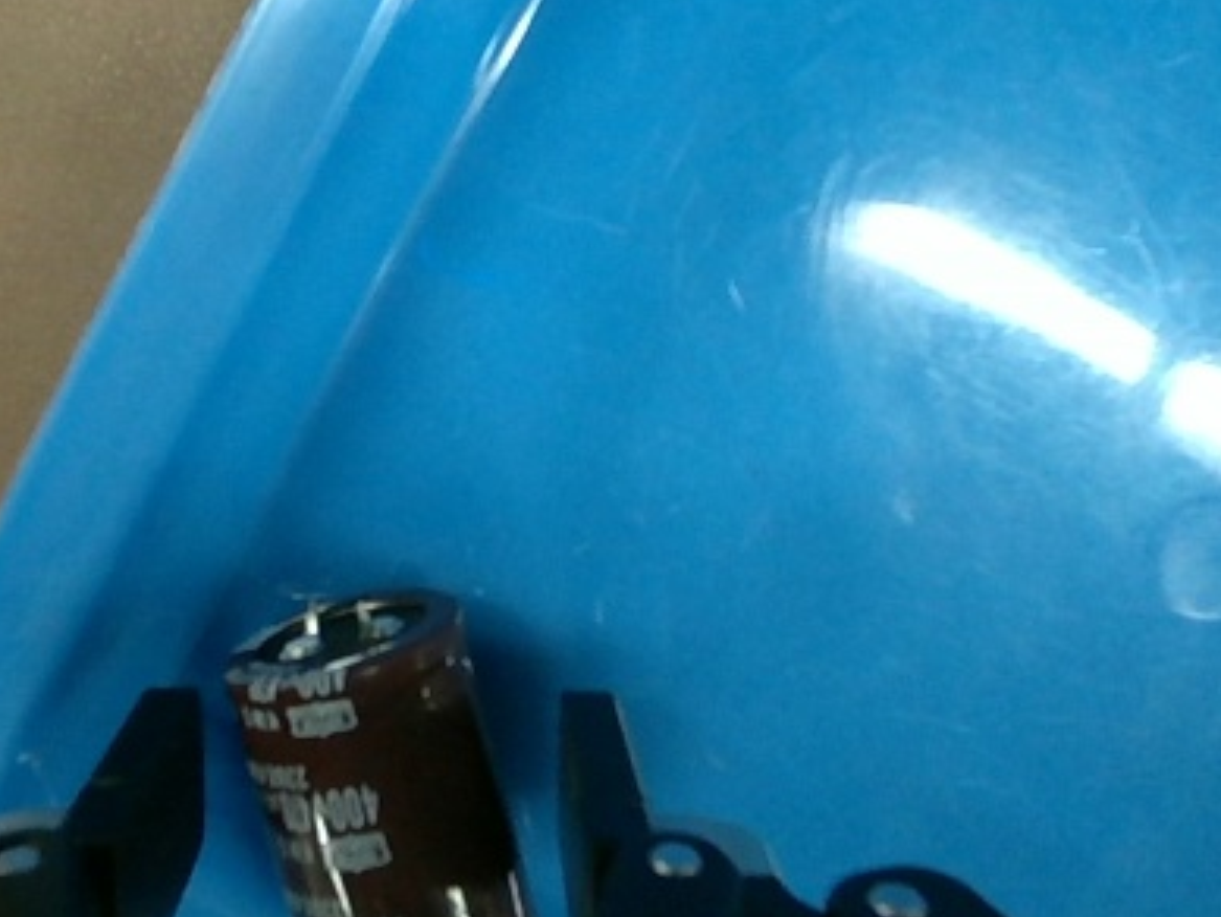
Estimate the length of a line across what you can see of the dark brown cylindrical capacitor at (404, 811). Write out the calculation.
Actual size ≈ 2.6 cm
Endpoints: (279, 841), (496, 790)
Size in the image = √((496 - 279)² + (841 - 790)²) = 223 px
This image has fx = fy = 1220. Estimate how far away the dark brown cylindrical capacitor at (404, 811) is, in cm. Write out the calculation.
Distance = focal length · actual size / size in the image = 1220 · 2.6 / 223 = 14.2 cm
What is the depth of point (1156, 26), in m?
0.15
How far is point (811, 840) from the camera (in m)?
0.16
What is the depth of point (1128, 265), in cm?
15.4
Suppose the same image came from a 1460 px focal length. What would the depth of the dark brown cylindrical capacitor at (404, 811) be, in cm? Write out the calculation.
Distance = focal length · actual size / size in the image = 1460 · 2.6 / 223 = 17.0 cm
